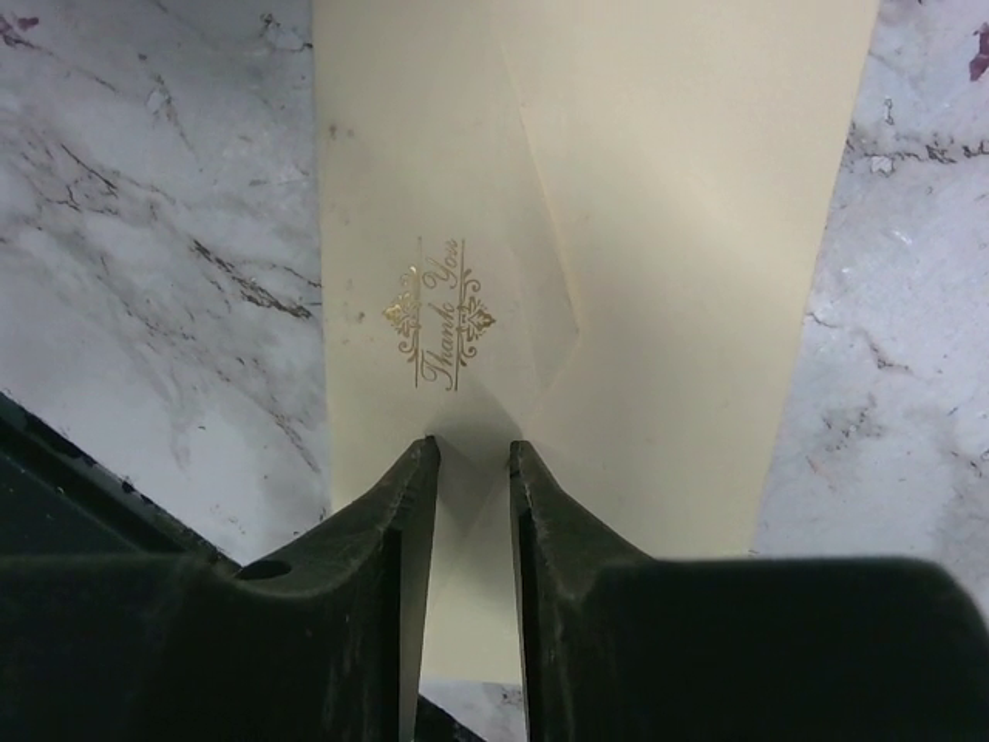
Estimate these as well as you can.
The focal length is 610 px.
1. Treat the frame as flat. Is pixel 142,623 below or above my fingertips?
In the frame, pixel 142,623 is below the fingertips.
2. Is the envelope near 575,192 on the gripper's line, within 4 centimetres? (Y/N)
N
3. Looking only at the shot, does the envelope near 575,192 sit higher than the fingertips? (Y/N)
Y.
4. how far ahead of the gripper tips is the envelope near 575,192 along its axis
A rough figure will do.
0.03 metres from the fingertips.
